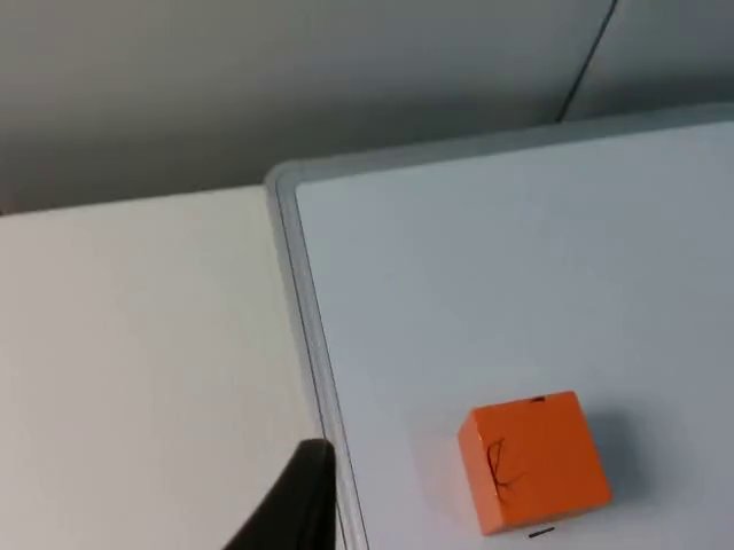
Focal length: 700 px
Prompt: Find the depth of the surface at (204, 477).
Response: Approximately 367 mm

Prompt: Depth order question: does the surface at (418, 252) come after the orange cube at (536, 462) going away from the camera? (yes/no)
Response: Yes

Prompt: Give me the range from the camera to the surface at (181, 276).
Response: Approximately 424 mm

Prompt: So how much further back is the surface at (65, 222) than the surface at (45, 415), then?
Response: Approximately 60 mm

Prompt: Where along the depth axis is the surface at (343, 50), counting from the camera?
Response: Approximately 429 mm

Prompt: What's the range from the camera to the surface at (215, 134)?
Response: Approximately 482 mm

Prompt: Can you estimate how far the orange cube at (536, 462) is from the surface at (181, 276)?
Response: Approximately 232 mm

